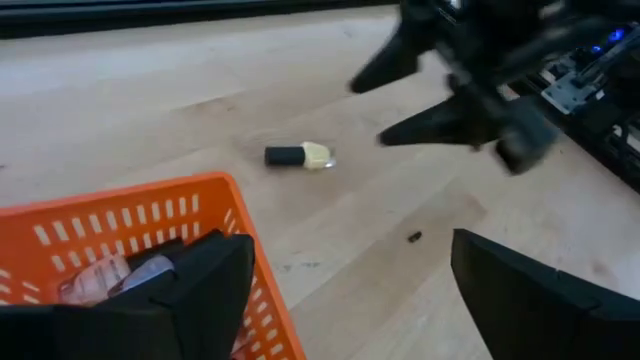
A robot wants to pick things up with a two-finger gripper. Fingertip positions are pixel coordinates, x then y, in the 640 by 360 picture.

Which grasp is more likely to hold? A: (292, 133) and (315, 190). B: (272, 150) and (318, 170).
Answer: A

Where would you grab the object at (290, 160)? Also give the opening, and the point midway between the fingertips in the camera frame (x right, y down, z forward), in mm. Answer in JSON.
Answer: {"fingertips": [[290, 141], [301, 181]], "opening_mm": 43, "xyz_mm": [-23, -20, 279]}

